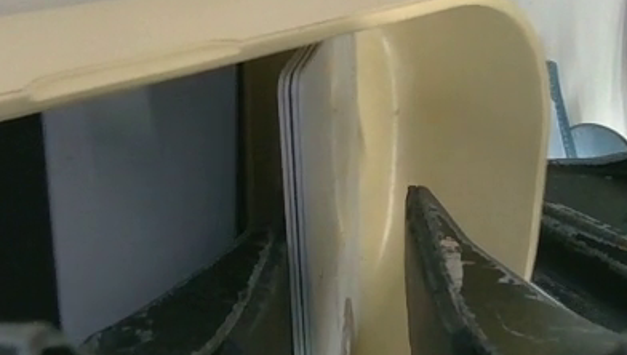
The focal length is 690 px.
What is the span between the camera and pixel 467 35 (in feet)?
0.460

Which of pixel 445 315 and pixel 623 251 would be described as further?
pixel 623 251

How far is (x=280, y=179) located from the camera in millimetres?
135

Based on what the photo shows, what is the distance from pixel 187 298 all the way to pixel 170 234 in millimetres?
43

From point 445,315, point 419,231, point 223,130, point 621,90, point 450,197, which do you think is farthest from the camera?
point 621,90

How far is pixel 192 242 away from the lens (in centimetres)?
13.5

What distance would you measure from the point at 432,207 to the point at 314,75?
32 mm

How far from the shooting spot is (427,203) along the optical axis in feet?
0.420

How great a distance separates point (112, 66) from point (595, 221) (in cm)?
11.4

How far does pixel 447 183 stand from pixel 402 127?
0.018 meters

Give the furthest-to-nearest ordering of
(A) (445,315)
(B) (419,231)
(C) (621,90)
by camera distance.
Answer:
1. (C) (621,90)
2. (B) (419,231)
3. (A) (445,315)

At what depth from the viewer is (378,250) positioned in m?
0.176

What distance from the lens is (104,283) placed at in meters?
0.122

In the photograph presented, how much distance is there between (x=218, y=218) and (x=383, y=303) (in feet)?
0.186

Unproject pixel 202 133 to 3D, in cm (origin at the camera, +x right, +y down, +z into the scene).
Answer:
(-2.0, -0.8, 13.0)

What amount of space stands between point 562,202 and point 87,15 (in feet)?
0.361

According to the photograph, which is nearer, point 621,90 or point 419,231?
point 419,231

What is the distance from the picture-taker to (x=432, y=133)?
16.2 centimetres

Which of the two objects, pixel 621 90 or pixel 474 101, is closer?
pixel 474 101

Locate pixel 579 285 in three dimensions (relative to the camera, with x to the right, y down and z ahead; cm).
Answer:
(6.1, 2.5, 15.7)

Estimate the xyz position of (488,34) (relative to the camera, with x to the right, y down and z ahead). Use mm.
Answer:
(36, -29, 136)

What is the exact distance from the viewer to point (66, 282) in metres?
0.116

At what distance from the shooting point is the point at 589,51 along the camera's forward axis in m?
0.248
